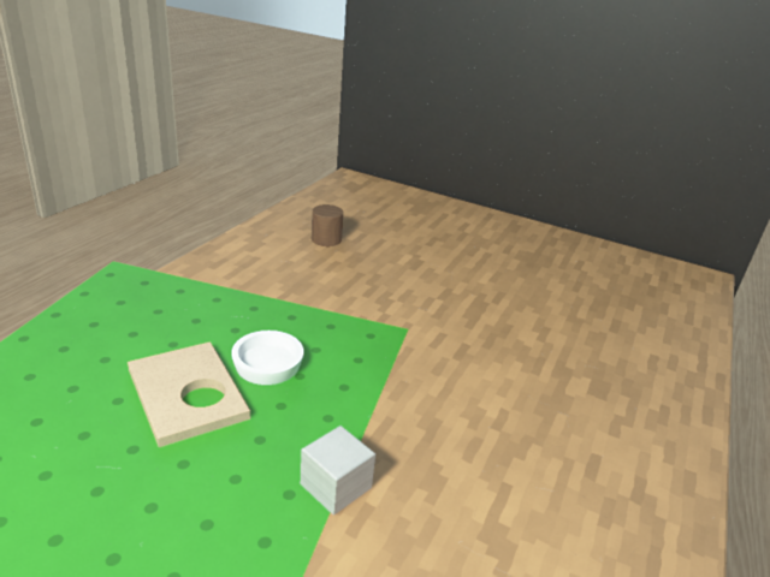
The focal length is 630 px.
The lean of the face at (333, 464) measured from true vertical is 90 degrees.
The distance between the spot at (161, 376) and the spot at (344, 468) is 0.181 m.
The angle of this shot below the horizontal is 31 degrees.
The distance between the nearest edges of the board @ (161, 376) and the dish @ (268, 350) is 0.008 m.
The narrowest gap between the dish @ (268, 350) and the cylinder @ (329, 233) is 0.193 m.
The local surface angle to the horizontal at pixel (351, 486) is 90 degrees.
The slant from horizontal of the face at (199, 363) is 0 degrees.
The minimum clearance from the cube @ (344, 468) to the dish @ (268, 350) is 0.092 m.
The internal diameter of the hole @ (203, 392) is 0.033 m.
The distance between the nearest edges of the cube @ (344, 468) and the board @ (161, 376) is 0.073 m.
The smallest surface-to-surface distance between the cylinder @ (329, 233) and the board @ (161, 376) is 0.221 m.
